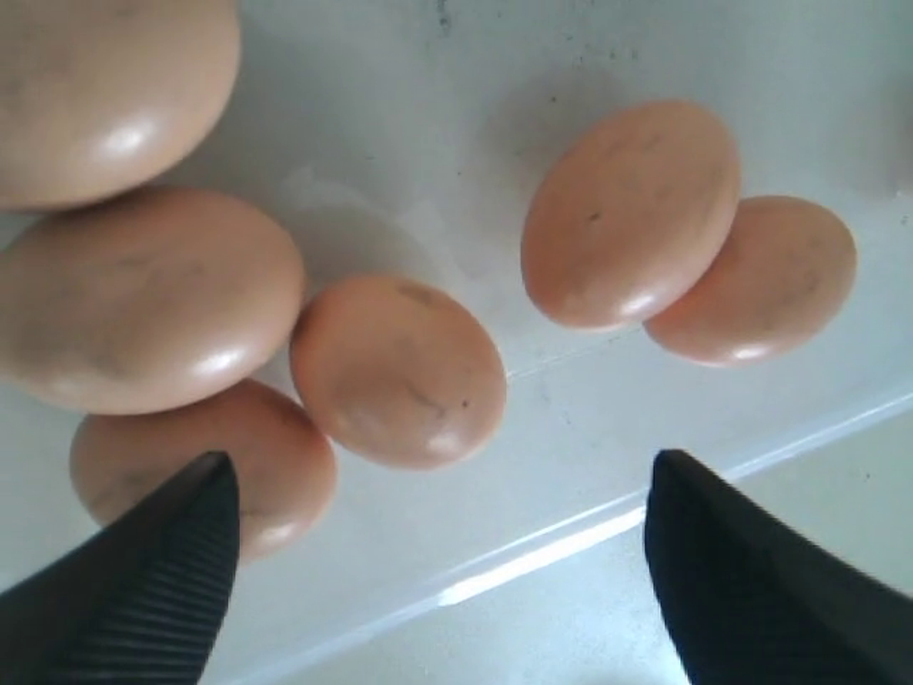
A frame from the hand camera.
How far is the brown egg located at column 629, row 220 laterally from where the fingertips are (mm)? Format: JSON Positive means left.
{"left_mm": -39}
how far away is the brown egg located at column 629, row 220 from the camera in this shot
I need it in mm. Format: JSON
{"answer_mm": 152}
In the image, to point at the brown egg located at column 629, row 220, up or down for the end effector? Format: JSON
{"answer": "up"}
